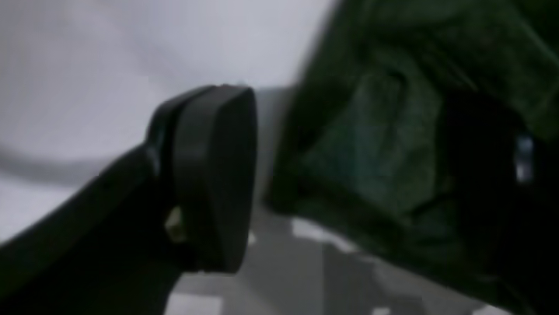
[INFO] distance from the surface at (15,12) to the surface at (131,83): 2.1 inches
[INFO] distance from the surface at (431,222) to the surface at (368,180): 1.0 inches
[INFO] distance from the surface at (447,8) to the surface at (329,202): 2.9 inches
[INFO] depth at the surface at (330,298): 6.9 inches
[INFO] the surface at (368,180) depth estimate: 5.6 inches
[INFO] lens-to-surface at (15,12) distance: 7.3 inches
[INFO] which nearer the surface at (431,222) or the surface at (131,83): the surface at (431,222)
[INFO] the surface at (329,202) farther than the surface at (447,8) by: 1.3 inches
